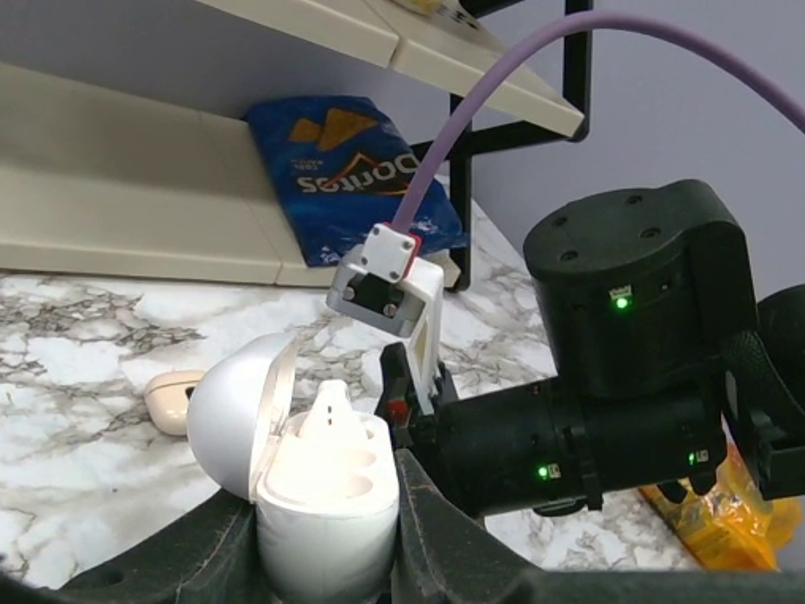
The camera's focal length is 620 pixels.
Input: The charging case @ (320, 484) — how wide is it in reality?
A: 3 centimetres B: 5 centimetres
Output: B: 5 centimetres
Input: closer one? the mouse @ (170, 392) / the charging case @ (320, 484)
A: the charging case B: the mouse
Output: A: the charging case
Input: In three-dimensional space, how far apart are the mouse @ (170, 392) and the charging case @ (320, 484)?
A: 32 centimetres B: 17 centimetres C: 61 centimetres
Output: A: 32 centimetres
